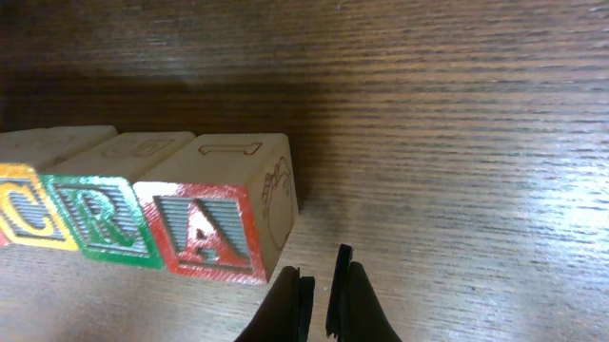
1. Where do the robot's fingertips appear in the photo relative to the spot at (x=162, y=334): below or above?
above
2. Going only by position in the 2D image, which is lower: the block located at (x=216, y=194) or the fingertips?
the fingertips
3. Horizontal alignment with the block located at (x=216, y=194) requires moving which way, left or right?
left
